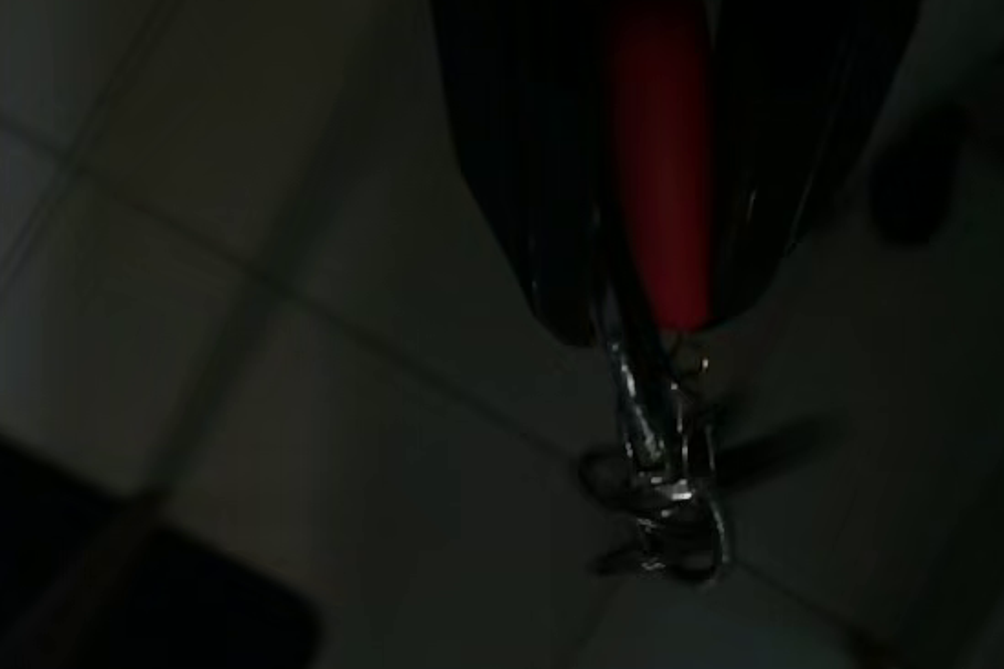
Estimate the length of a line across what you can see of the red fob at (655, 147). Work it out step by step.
Real span ≈ 1.0 cm
Opposite edges: (611, 150), (712, 145)
Span in the image = sqrt((712 - 611)^2 + (150 - 145)^2) = 101 px
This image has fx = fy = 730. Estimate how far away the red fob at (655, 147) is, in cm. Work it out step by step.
Distance from the camera = focal length * real span / span in the image = 730 * 1.0 / 101 = 7.2 cm
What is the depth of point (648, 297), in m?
0.085
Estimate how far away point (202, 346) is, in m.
0.717
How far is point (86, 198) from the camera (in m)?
0.717
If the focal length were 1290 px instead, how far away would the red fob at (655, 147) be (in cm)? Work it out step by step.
Distance from the camera = focal length * real span / span in the image = 1290 * 1.0 / 101 = 12.8 cm
